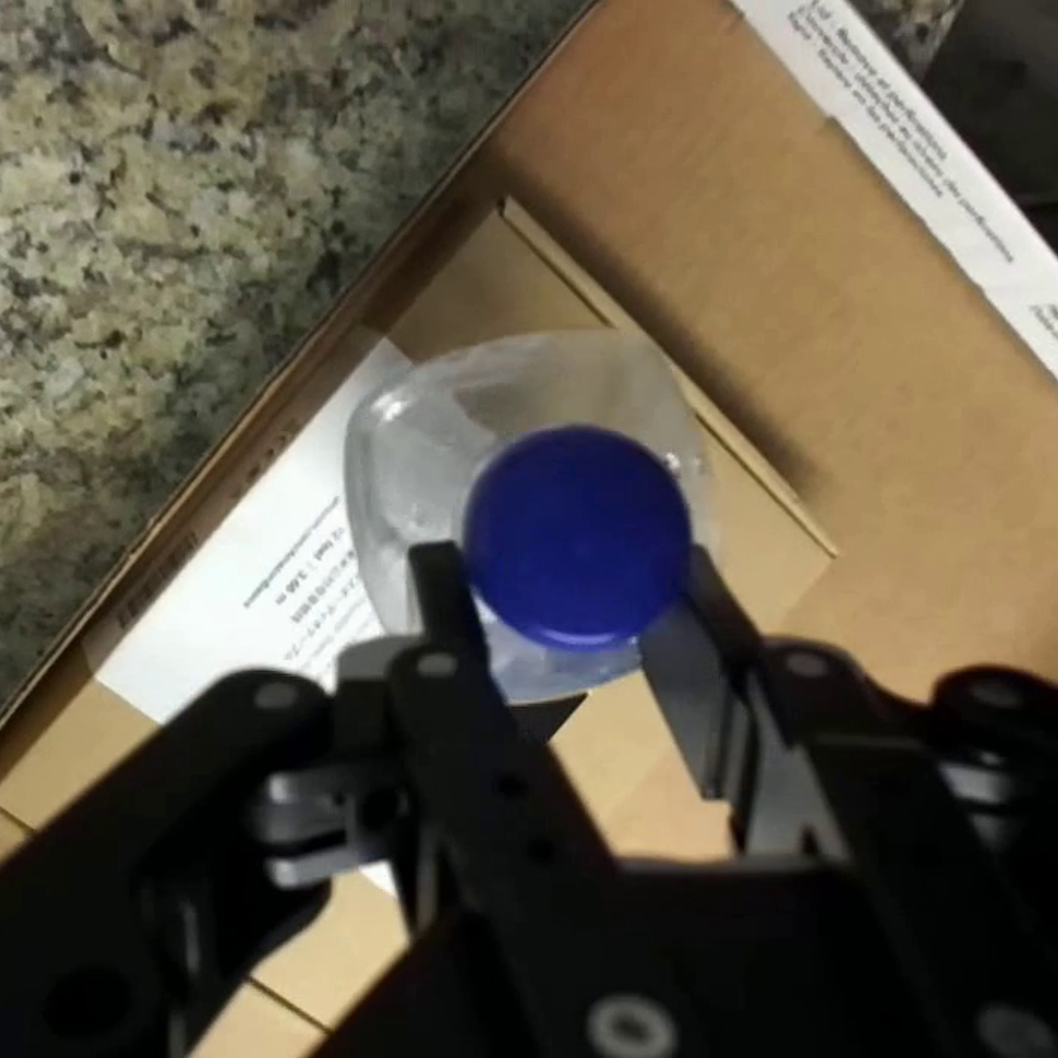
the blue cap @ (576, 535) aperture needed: 3.2 centimetres
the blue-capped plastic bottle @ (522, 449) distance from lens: 15.7 centimetres
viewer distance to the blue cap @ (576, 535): 15.3 centimetres
